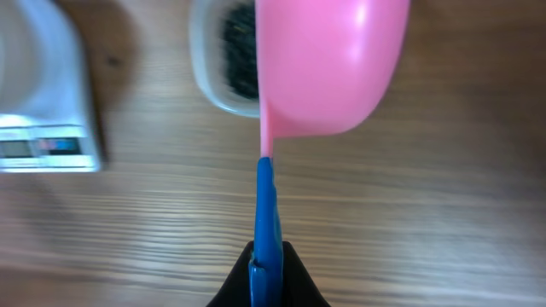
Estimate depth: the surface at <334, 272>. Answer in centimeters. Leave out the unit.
33.9

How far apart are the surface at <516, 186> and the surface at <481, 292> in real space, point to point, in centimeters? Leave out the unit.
12.9

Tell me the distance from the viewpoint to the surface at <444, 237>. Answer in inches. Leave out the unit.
12.1

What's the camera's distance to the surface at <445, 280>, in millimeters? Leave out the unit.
317

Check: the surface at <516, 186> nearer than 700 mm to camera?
yep

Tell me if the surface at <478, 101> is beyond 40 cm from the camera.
nope

